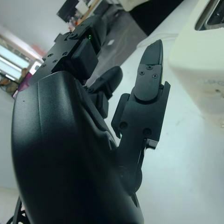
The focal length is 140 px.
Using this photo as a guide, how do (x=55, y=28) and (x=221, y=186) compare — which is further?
(x=55, y=28)

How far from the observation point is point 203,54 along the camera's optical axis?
119 mm

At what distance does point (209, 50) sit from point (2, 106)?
2472 millimetres

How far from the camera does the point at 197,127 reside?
0.237 meters

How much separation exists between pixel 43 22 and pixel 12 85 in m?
1.788

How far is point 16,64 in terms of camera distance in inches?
126.82

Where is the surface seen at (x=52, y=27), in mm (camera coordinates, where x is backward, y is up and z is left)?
(-3075, 1864, 1303)

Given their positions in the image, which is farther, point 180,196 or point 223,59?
point 180,196

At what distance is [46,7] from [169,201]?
12.373ft

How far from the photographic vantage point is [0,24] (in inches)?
127.08

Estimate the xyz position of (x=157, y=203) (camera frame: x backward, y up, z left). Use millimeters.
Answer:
(-231, -152, -76)

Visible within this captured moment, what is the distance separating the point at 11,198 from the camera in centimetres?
139.1

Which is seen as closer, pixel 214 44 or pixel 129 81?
pixel 214 44

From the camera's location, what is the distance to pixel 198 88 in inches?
5.67

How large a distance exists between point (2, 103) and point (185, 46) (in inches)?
97.98

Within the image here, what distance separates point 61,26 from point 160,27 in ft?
10.703

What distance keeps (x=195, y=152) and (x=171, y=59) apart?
0.532 ft

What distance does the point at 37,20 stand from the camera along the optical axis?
9.979 feet

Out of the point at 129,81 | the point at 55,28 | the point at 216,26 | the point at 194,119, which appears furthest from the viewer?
the point at 55,28

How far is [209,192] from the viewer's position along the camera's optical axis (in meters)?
0.187

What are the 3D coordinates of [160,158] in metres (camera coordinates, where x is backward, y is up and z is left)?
(-0.262, -0.088, -0.091)

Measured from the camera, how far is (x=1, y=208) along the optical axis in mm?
1281

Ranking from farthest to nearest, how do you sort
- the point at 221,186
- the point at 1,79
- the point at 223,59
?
1. the point at 1,79
2. the point at 221,186
3. the point at 223,59
